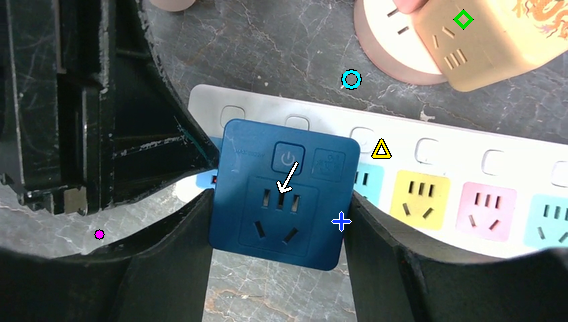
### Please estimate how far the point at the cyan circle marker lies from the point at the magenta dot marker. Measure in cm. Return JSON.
{"estimate_cm": 22.6}

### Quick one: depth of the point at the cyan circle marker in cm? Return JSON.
{"estimate_cm": 21.0}

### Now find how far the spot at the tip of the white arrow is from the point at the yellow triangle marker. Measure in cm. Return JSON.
{"estimate_cm": 8.8}

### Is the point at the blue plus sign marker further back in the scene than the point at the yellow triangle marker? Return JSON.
{"estimate": false}

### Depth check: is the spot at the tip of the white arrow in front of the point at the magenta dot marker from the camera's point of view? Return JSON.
{"estimate": true}

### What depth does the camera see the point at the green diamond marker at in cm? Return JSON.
{"estimate_cm": 13.8}

